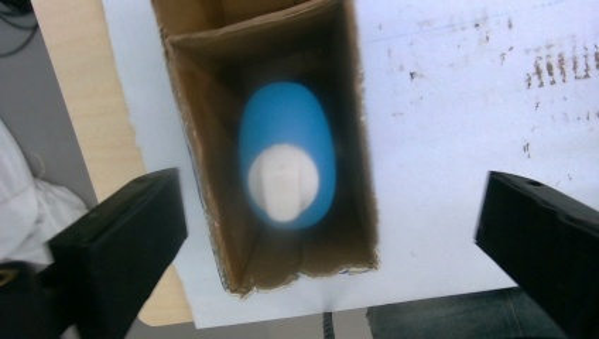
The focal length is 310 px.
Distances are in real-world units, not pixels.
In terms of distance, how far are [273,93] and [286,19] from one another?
0.04 metres

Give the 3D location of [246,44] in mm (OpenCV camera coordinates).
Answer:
(-34, -81, 198)

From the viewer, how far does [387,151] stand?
33.0 centimetres

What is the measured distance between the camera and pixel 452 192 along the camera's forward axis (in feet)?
1.10

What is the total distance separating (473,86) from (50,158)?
4.246 feet

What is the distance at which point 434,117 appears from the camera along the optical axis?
32.0 cm

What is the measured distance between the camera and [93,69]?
0.34 metres

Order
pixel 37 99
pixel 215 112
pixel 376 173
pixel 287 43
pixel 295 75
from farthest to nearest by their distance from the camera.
pixel 37 99 → pixel 376 173 → pixel 295 75 → pixel 287 43 → pixel 215 112

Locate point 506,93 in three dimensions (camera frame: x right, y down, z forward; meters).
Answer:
(0.211, -0.078, 0.311)

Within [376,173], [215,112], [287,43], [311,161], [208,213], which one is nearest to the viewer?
[311,161]

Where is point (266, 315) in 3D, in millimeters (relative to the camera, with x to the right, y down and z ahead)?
(-42, 181, 379)

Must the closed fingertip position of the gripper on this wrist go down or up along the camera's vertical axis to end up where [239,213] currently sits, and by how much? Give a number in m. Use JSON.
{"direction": "down", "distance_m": 0.025}

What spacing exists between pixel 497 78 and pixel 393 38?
0.11 metres

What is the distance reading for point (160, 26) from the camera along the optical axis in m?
0.15

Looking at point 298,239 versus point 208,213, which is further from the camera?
point 298,239

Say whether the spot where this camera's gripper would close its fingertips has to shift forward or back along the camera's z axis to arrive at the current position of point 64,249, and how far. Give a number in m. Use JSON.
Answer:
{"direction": "back", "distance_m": 0.056}

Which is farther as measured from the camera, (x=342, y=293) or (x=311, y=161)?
(x=342, y=293)

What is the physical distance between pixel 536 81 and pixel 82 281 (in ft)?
1.28

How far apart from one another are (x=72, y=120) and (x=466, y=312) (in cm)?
65.2

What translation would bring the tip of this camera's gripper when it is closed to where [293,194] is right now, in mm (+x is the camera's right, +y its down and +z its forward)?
(-12, 3, 20)

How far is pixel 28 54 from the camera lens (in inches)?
39.57

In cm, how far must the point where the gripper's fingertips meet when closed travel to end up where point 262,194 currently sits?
3.5

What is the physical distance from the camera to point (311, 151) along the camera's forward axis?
0.15 meters

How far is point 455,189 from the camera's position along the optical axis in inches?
13.16

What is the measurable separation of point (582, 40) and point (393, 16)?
0.607ft

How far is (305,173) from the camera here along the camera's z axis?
13.7 cm

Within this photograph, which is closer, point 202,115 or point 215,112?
point 202,115
